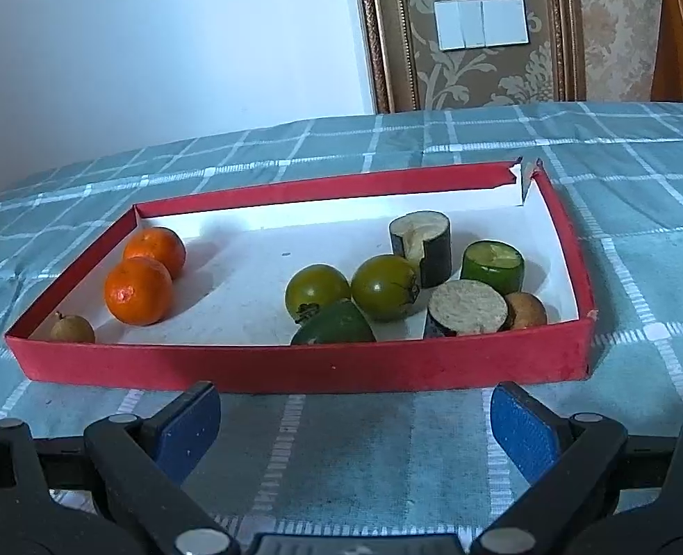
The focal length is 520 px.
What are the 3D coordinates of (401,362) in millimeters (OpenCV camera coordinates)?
(26, 36, 219)

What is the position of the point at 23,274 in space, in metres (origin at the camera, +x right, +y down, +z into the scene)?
(-0.299, -0.002, 0.424)

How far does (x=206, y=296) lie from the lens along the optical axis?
0.331 meters

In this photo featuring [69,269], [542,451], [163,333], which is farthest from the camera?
[69,269]

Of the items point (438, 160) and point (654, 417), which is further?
point (438, 160)

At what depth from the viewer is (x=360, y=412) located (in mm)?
226

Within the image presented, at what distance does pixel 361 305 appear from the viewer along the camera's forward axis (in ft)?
0.905

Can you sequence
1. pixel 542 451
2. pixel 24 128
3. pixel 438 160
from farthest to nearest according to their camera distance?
pixel 24 128, pixel 438 160, pixel 542 451

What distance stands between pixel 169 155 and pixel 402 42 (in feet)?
1.455

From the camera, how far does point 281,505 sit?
188 millimetres

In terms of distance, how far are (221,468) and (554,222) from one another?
0.229 meters

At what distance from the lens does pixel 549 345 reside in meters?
0.205

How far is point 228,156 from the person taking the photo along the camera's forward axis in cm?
62.1

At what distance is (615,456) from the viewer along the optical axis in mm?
75

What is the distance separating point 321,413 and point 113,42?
0.928 metres

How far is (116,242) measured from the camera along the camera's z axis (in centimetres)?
38.7

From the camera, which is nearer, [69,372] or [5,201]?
[69,372]

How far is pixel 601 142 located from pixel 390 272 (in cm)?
35.2

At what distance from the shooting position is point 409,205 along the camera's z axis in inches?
14.87

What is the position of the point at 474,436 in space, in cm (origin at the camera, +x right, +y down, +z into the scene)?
(5.5, 6.6, 20.4)

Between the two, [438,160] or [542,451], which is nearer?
[542,451]

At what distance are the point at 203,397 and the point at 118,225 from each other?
32.0cm

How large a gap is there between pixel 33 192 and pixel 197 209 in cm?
44.3
